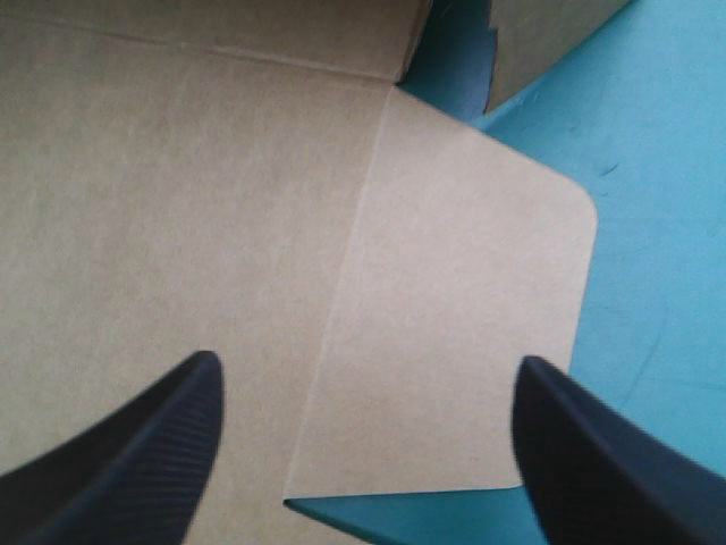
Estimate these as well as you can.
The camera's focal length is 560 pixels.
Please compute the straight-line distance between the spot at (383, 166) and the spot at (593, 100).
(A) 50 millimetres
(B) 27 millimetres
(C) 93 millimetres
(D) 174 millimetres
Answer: C
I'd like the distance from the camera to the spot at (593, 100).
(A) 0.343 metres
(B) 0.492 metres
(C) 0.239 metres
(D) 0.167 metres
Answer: C
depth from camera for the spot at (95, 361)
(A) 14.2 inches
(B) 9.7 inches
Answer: B
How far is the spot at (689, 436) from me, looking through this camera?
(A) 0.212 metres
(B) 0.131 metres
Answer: A
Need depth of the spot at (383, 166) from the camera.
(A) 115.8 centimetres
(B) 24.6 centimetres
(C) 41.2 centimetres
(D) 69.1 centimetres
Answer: B
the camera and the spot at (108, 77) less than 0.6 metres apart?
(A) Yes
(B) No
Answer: A
